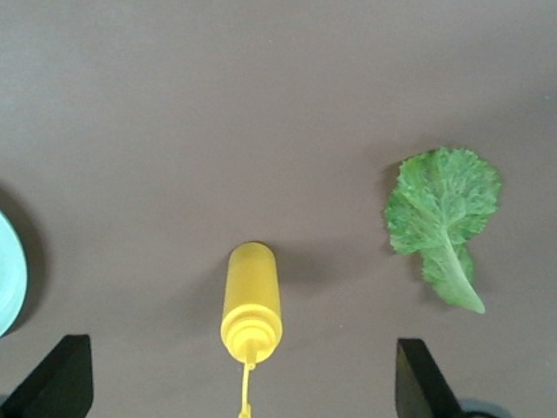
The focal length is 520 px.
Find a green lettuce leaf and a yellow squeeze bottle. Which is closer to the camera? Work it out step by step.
Green lettuce leaf: pixel (442, 202), depth ≈ 50.6 cm
Yellow squeeze bottle: pixel (251, 327), depth ≈ 38.9 cm
Comparison: 38.9 < 50.6
Closer to the camera: yellow squeeze bottle
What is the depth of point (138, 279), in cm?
53.5
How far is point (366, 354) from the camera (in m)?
0.567
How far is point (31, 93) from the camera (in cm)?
48.6
